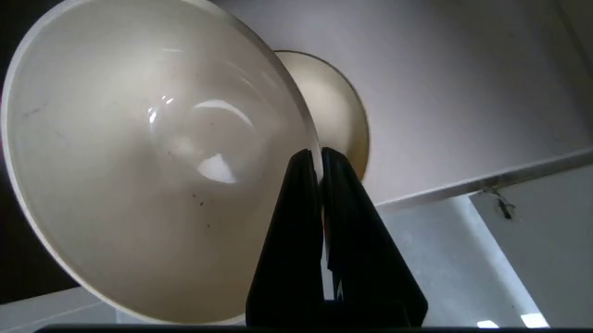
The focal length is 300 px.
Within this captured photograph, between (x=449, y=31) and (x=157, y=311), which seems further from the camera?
(x=449, y=31)

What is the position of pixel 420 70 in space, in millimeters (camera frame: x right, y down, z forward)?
(94, -73, 229)

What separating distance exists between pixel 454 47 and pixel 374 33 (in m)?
0.061

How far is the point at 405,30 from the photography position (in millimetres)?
238

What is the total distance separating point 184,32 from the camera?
146 millimetres

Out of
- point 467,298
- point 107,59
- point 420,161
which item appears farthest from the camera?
point 467,298

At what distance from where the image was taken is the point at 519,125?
200 mm

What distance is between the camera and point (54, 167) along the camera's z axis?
0.529 feet

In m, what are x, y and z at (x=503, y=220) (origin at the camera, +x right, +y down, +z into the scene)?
(0.259, 0.068, 0.375)

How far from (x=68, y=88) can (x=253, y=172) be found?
0.106 meters

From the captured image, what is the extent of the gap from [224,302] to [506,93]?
225mm

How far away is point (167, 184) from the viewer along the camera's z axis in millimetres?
190

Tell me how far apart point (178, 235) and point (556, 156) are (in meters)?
0.242

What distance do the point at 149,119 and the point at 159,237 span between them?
0.072m

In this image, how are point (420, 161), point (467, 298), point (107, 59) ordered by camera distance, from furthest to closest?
1. point (467, 298)
2. point (420, 161)
3. point (107, 59)

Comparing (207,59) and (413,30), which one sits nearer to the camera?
(207,59)

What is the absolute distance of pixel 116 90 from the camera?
16.7cm

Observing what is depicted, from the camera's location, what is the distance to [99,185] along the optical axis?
0.574 feet

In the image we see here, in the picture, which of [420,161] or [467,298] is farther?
[467,298]

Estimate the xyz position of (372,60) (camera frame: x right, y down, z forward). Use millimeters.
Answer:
(61, -86, 243)

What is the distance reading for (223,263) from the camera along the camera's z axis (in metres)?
0.176

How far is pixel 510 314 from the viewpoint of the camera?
1.610 ft

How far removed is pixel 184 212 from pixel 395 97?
0.173 meters
